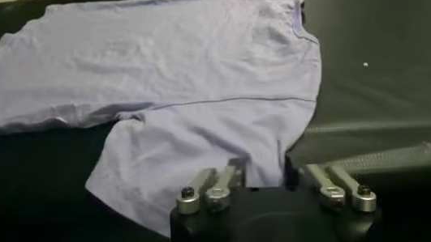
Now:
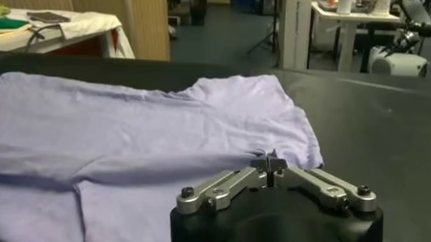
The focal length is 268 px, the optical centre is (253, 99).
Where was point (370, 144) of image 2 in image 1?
[344, 9]
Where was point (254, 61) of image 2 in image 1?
out of view
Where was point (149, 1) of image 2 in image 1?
out of view
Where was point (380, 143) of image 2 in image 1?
[351, 7]
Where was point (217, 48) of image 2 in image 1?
out of view
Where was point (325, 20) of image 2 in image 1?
out of view
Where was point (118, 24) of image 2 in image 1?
out of view
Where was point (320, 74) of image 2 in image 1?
out of view
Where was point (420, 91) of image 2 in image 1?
out of view
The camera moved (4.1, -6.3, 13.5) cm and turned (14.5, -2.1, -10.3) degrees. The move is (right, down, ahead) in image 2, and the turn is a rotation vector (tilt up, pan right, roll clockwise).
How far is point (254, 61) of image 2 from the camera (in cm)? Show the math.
Match in image 1: out of view, so can't triangulate
Estimated depth: about 316.8 cm
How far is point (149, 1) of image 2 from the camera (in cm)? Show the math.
Match in image 1: out of view, so can't triangulate
Estimated depth: about 232.3 cm
